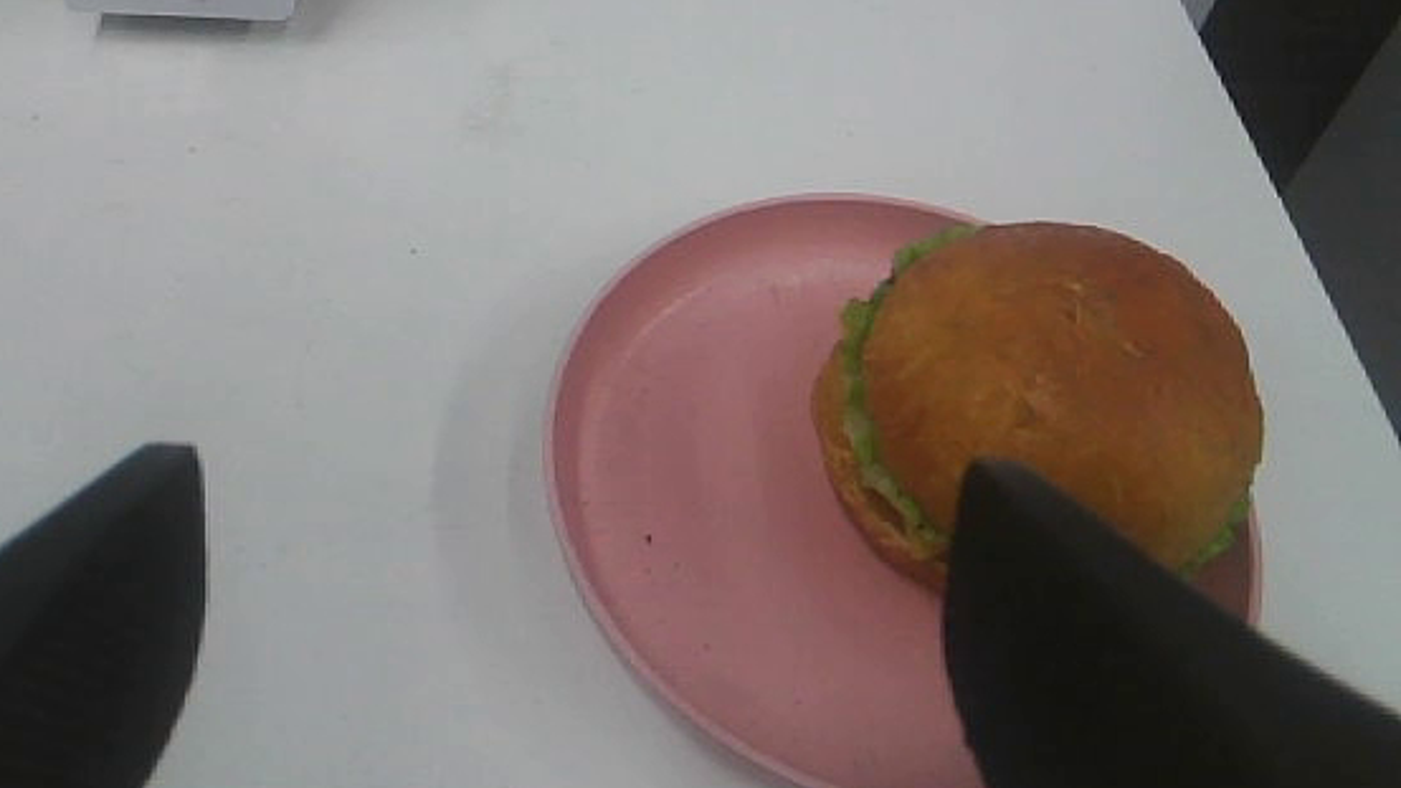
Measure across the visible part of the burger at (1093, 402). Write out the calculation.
Actual size ≈ 11.7 cm
Endpoints: (814, 413), (1257, 396)
Size in the image = √((1257 − 814)² + (413 − 396)²) = 443 px
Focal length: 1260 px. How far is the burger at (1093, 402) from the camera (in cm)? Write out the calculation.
Distance = focal length × actual size ÷ size in the image = 1260 × 11.7 ÷ 443 = 33.3 cm
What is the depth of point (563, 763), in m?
0.339
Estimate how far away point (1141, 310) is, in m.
0.323
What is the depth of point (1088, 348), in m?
0.317
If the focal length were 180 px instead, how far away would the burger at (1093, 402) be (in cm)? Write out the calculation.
Distance = focal length × actual size ÷ size in the image = 180 × 11.7 ÷ 443 = 4.8 cm
